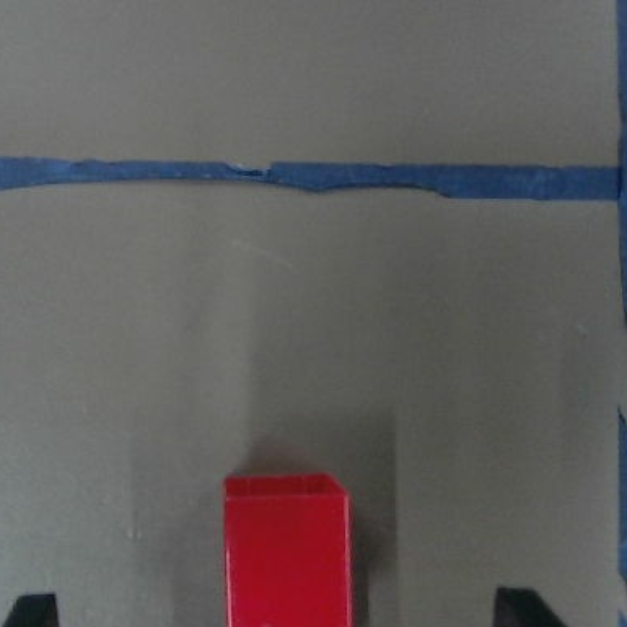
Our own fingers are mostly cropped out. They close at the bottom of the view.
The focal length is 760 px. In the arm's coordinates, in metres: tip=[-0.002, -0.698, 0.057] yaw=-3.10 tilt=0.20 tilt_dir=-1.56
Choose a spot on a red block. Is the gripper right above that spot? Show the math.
Red block: at (287, 521)
Where the gripper would land: (265, 582)
Gap right in the image ~ 0.006 m
Gap up in the image ~ 0.015 m
Image right, in the arm's axes = (cos(yaw), sin(yaw)) = (cos(-3.10), sin(-3.10)) = (-0.999, -0.042)
Image up, in the arm's axes = (-sin(yaw), cos(yaw)) = (0.042, -0.999)
Move = gap right * image right + gap up * image up = 0.006 * (-0.999, -0.042) + 0.015 * (0.042, -0.999) = (-0.005, -0.015) m
New position = tip + move = (-0.002, -0.698) + (-0.005, -0.015) = (-0.007, -0.713) m
Distance to move = sqrt((-0.005)**2 + (-0.015)**2) = 0.016 m
Lined up (within 0.02 m)? 0.016 < 0.02, so yes
